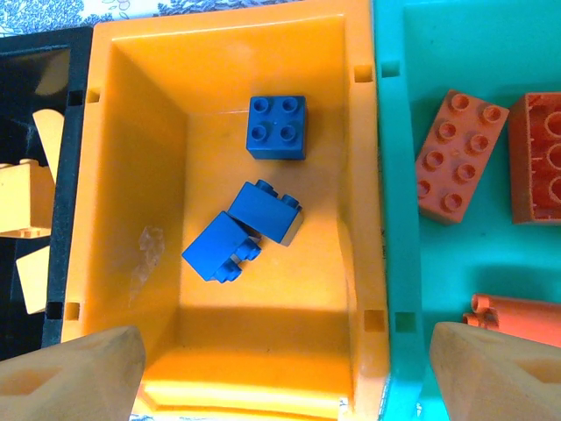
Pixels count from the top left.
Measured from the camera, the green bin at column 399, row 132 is 12.1 cm away.
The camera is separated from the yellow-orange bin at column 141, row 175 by 16.8 cm.
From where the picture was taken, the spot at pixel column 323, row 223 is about 19.6 cm away.
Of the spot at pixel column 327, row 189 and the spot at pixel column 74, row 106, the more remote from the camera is the spot at pixel column 327, row 189.
